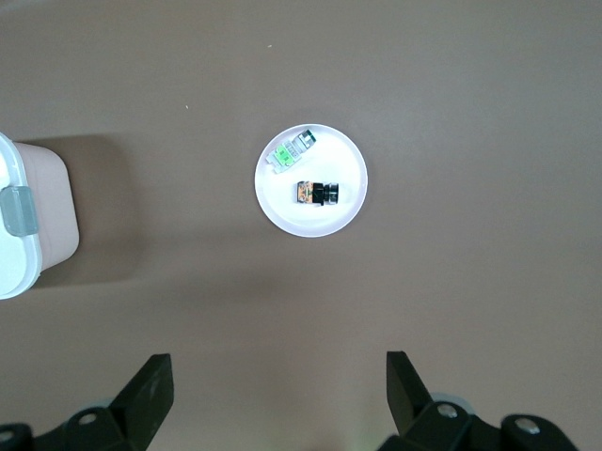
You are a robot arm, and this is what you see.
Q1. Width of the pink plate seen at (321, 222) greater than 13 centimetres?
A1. yes

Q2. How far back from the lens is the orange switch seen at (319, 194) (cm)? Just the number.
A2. 60.0

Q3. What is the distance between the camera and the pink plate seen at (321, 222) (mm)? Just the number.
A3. 620

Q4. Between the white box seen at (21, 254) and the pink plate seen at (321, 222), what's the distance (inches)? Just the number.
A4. 17.1

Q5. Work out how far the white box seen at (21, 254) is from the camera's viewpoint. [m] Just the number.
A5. 0.484

